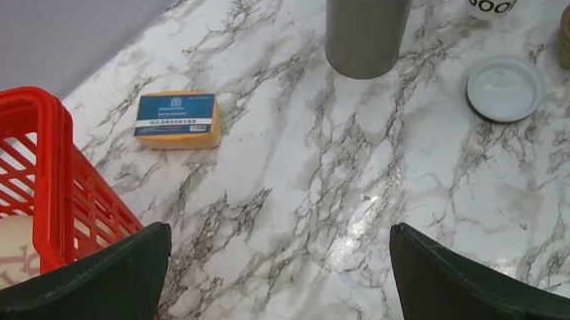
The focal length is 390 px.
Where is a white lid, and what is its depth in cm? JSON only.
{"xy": [505, 84], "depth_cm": 50.6}
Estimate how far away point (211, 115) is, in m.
0.496
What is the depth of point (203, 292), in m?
0.445
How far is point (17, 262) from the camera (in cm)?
33.7
